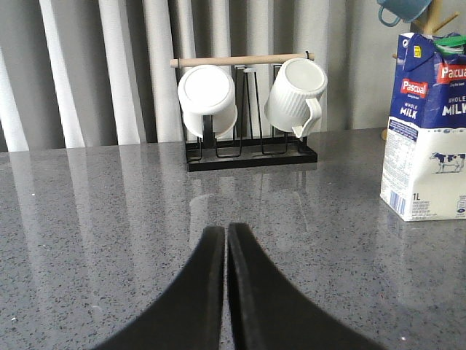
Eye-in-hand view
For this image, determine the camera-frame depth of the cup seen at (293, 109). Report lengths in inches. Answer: 21.9 inches.
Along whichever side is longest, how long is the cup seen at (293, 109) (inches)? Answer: 4.6 inches.
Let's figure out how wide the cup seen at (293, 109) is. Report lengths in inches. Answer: 3.2 inches.
